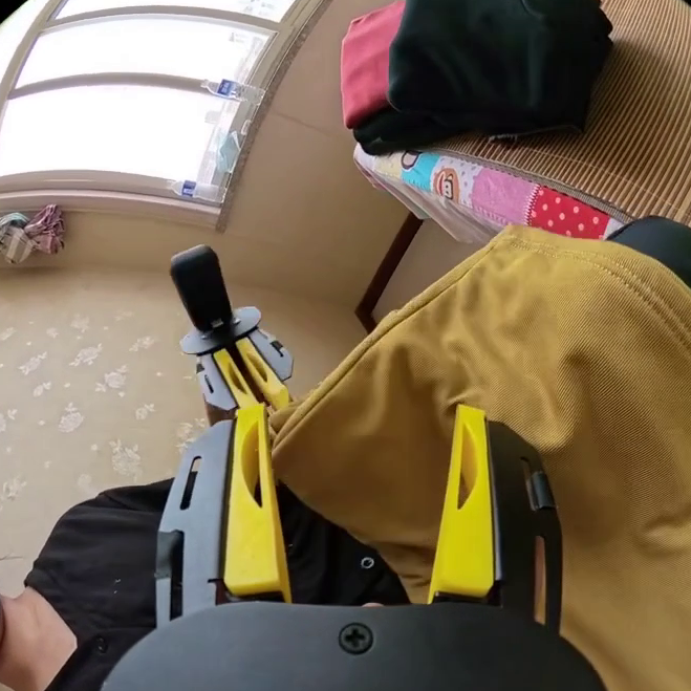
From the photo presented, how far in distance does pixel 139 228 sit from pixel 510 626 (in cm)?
138.9

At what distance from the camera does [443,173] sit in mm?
445

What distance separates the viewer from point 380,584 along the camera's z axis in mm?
197

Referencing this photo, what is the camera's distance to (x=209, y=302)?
25.4 centimetres

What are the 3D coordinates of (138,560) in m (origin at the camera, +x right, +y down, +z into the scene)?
(-0.213, 0.198, 0.197)

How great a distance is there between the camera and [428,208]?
0.620m

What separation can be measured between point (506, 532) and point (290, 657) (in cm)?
5.9

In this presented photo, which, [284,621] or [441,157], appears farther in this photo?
[441,157]

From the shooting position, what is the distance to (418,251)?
1397mm

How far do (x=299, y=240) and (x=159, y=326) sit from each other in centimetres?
69.3

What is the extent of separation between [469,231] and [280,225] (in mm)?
903

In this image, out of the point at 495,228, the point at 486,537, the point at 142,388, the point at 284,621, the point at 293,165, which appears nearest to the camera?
the point at 284,621

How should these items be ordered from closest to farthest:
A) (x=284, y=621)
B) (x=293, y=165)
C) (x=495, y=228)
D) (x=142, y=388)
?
(x=284, y=621) < (x=495, y=228) < (x=142, y=388) < (x=293, y=165)

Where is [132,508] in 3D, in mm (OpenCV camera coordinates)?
(-277, 189, 278)

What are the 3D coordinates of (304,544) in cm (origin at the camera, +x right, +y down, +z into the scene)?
(-4.3, 19.5, 24.5)

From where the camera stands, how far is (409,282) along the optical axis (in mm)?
1418

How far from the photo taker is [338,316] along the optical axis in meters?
1.486

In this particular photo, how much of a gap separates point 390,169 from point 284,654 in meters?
0.717

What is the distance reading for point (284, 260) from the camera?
4.344ft

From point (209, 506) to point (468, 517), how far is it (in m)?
0.070

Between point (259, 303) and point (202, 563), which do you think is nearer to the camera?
point (202, 563)

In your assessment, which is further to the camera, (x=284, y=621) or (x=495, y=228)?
(x=495, y=228)

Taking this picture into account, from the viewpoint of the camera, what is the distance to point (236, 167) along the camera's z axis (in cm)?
101.5
